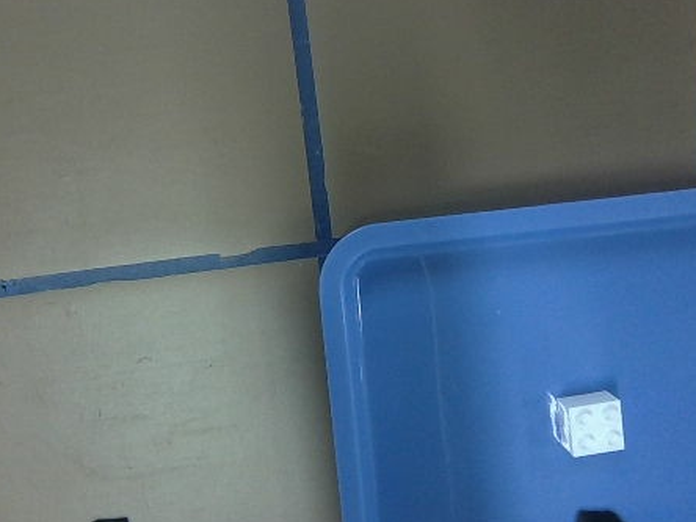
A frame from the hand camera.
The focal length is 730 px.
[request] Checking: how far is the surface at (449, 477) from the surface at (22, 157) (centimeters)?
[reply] Around 32.8 centimeters.
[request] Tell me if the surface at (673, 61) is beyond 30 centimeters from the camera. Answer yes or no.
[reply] Yes.
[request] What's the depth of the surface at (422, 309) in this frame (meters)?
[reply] Around 0.452 meters.
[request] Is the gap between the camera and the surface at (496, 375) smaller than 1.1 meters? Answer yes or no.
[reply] Yes.
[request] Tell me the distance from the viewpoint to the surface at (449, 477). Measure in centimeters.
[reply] Around 46.8 centimeters.
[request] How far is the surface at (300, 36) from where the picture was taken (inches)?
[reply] Around 16.7 inches.
